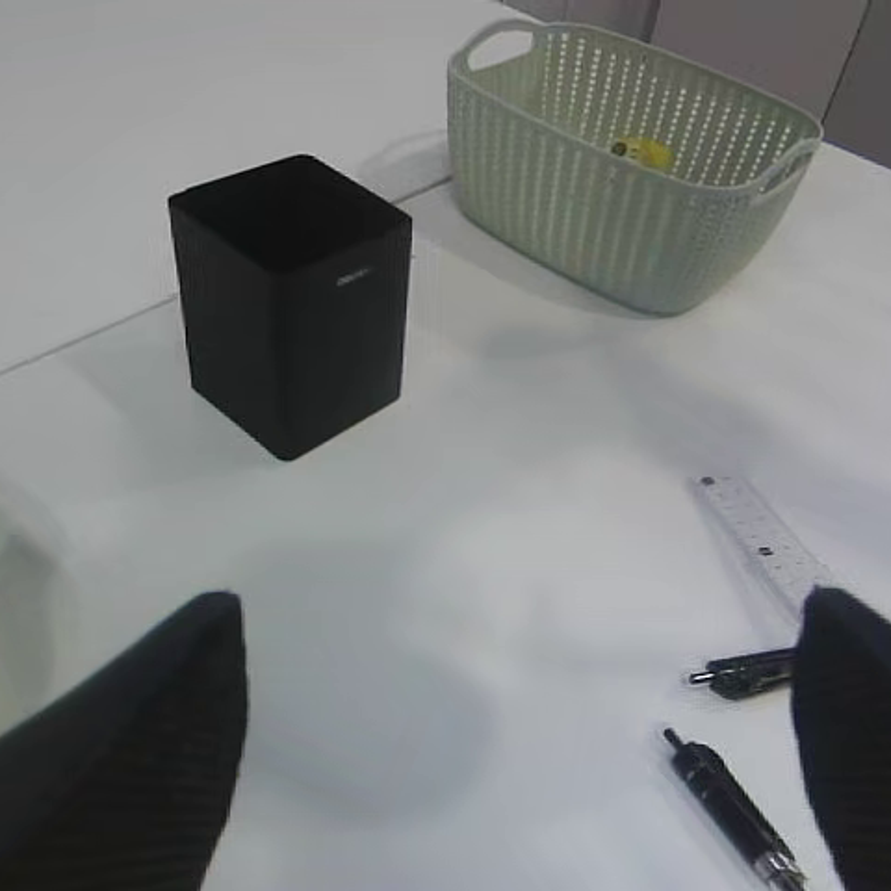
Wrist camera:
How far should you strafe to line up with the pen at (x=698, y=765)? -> 2.5 in right
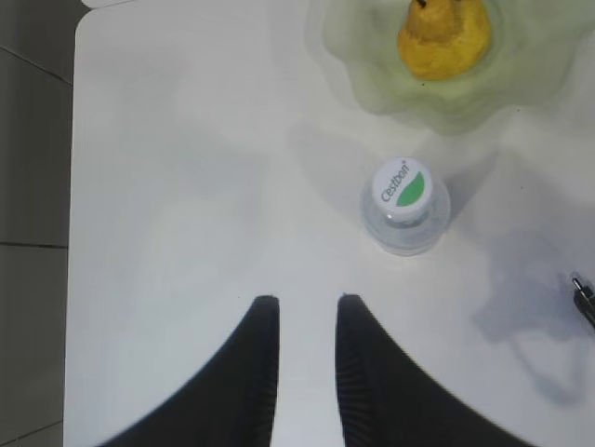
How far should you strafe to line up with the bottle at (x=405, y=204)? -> 2.1 in right
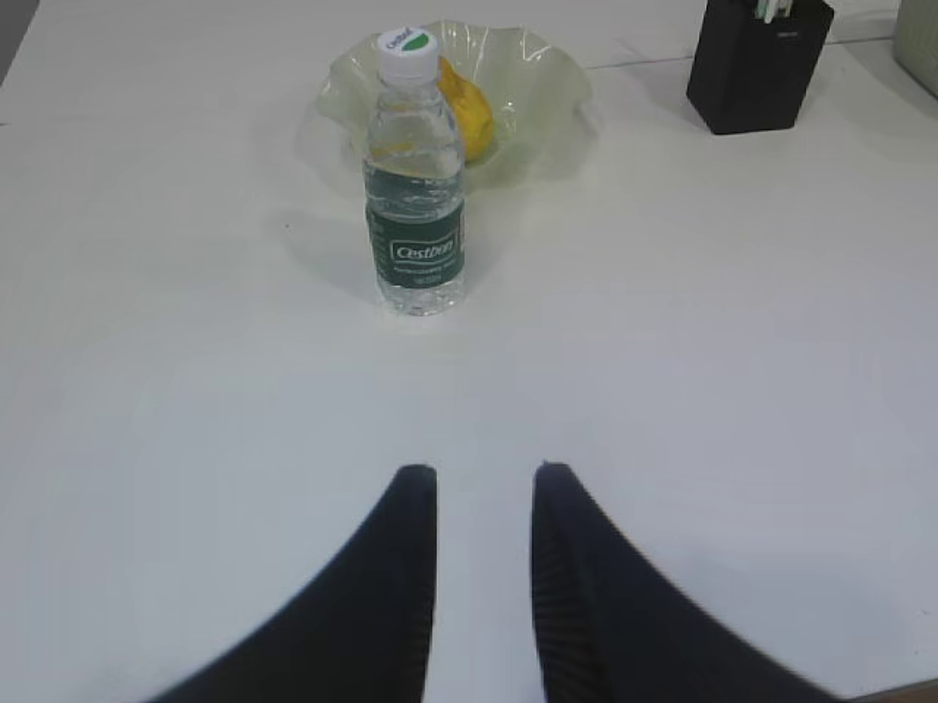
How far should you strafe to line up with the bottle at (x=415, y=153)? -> 1.3 in left
